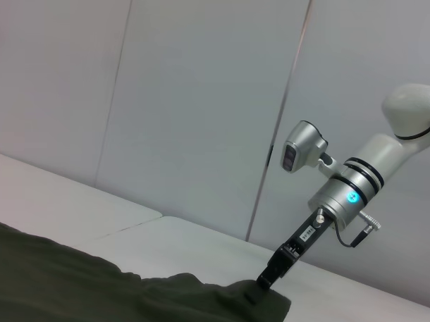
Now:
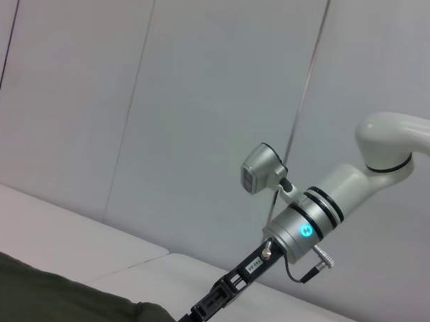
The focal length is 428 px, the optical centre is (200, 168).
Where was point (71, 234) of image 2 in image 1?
[62, 199]
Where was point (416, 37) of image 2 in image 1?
out of view
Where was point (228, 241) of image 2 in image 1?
[222, 203]
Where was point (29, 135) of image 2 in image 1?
[15, 99]
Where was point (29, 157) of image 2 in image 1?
[16, 121]
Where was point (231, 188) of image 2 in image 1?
[224, 150]
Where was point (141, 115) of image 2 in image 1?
[130, 75]
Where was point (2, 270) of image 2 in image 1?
out of view
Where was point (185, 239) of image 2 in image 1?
[178, 203]
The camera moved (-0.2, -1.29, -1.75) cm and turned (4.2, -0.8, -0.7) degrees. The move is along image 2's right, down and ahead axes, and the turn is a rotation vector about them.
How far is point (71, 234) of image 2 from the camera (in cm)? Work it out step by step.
Same point in image 1: (62, 199)
Lens distortion: small
Corrected for the turn = (62, 199) rotated by (-4.2, 0.8, 0.7) degrees = (67, 229)
Shift in y = 229 - 234 = -5 px, too small to triangulate
Estimated depth ~ 83.3 cm
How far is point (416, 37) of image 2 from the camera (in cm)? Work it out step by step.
Same point in image 1: out of view, so can't triangulate
Estimated depth ~ 72.2 cm
